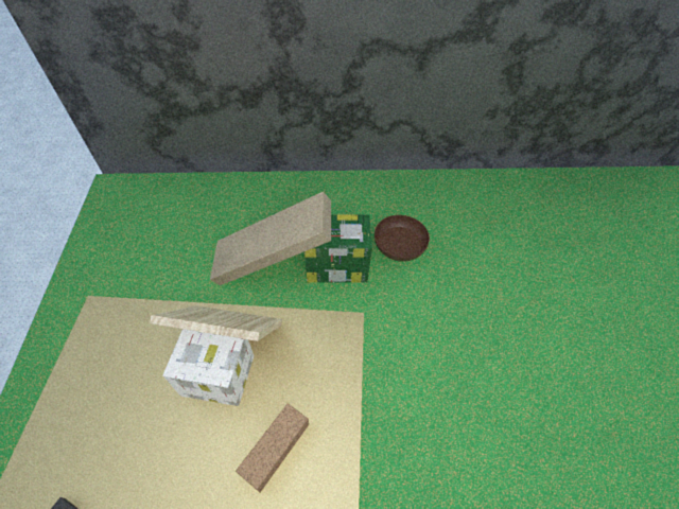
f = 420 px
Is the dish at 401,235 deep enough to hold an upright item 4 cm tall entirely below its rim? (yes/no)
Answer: no
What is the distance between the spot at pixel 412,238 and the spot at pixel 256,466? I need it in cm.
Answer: 40 cm
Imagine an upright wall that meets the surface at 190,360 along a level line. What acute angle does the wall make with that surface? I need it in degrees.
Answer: 90°
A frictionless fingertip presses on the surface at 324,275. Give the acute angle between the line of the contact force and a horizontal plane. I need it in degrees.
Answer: 0°
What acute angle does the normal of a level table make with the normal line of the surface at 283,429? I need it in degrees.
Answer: 0°
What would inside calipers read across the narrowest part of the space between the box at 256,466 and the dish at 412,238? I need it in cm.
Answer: 26 cm
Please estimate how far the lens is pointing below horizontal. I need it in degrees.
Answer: 54°
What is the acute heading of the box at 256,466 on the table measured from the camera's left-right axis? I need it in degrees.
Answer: 55°
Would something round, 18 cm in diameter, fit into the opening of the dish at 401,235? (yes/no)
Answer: no
